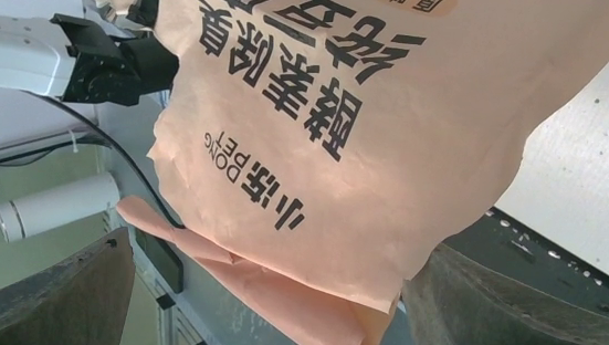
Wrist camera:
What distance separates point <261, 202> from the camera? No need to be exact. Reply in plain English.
Point <261, 202> lies at roughly 7 inches from the camera.
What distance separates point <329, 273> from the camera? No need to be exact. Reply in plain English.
Point <329, 273> lies at roughly 6 inches from the camera.
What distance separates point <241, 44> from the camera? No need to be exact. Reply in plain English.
Point <241, 44> lies at roughly 8 inches from the camera.
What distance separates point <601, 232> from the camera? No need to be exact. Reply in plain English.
Point <601, 232> lies at roughly 11 inches from the camera.
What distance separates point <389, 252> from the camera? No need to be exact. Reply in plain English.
Point <389, 252> lies at roughly 6 inches from the camera.
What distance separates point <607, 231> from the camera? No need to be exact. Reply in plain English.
Point <607, 231> lies at roughly 11 inches from the camera.
